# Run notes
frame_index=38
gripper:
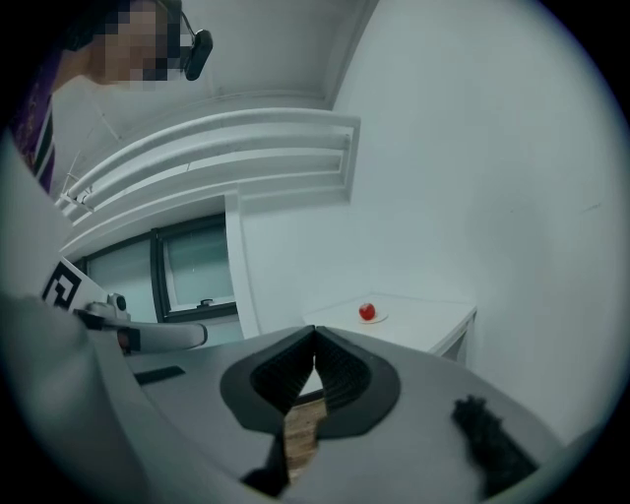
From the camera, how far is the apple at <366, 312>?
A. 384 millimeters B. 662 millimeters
B

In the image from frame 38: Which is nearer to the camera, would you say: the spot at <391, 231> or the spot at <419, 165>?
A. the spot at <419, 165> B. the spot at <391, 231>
A

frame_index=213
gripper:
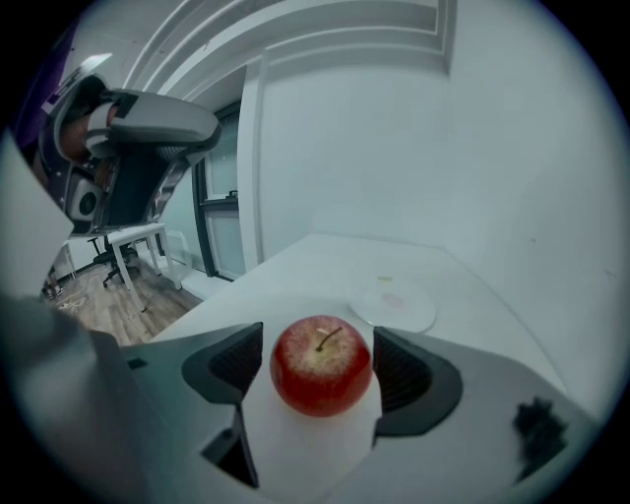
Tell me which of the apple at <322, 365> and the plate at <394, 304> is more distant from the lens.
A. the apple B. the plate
B

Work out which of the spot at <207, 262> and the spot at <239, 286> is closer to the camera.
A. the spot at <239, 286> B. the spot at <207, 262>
A

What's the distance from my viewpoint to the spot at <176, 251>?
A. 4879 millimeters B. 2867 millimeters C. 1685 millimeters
C

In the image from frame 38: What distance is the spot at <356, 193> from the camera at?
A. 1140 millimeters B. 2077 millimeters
A

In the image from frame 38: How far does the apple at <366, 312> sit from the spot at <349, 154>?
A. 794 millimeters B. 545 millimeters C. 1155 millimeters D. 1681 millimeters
C

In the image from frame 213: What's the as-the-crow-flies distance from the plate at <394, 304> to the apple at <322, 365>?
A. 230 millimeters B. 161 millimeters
A

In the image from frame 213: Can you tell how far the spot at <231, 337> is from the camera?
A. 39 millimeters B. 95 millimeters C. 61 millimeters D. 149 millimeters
C

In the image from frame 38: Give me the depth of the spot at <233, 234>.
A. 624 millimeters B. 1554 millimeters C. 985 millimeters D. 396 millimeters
C

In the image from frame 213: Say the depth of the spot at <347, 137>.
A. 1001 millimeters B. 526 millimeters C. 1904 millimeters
B

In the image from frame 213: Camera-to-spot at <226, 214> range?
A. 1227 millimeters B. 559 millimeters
A

